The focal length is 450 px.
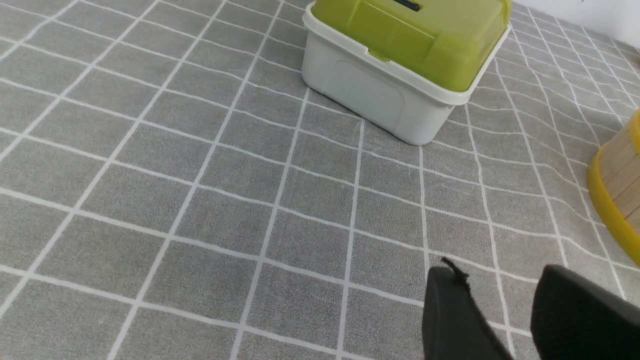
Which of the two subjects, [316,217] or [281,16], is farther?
[281,16]

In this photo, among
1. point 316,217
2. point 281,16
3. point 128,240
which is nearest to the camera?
point 128,240

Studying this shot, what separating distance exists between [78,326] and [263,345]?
0.09 meters

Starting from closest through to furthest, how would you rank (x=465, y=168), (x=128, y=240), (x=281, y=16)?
(x=128, y=240) < (x=465, y=168) < (x=281, y=16)

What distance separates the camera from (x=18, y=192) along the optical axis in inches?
10.54

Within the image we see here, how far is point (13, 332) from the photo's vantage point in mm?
211

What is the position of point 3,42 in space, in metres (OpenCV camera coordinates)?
(-0.256, -0.115, 0.362)

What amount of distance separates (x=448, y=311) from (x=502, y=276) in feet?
0.88

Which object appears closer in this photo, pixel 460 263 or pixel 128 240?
pixel 128 240

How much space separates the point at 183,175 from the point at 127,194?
4.1 centimetres

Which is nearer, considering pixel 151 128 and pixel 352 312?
pixel 352 312

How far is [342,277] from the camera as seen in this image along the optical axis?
296mm

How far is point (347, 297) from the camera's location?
0.29 metres

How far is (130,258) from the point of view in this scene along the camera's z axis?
26.0cm

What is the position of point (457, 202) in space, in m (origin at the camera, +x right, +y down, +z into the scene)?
(0.114, 0.014, 0.382)

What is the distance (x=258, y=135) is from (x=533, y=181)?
0.867 feet

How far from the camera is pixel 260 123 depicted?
38.7cm

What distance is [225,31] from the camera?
477 mm

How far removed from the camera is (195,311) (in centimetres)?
24.9

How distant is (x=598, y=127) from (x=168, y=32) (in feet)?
1.67

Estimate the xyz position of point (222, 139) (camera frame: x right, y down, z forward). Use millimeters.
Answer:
(-79, -37, 359)

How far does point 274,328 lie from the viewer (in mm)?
257
